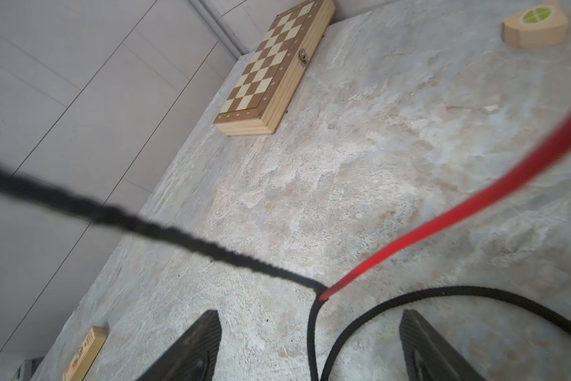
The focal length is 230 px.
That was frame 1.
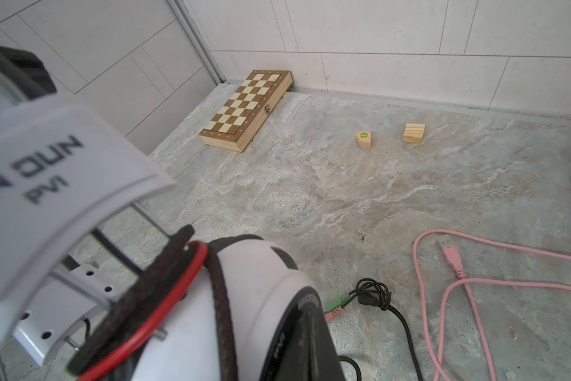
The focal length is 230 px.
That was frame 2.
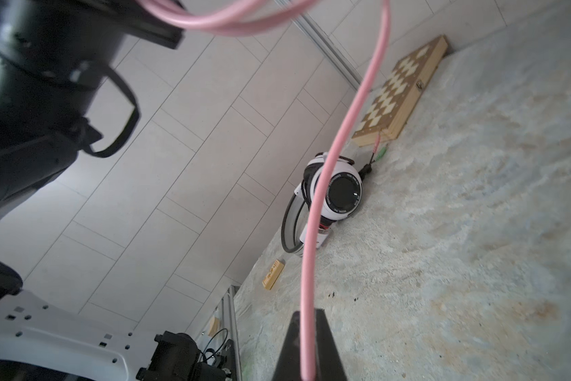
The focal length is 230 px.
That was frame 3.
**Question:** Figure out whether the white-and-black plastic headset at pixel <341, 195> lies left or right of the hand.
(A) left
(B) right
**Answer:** B

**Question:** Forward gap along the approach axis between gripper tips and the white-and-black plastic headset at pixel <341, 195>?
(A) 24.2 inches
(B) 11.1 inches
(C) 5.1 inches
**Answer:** B

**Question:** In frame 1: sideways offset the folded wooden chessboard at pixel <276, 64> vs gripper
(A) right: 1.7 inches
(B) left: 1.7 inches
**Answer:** B

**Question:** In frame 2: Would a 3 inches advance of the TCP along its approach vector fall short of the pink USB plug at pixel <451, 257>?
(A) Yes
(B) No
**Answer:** A

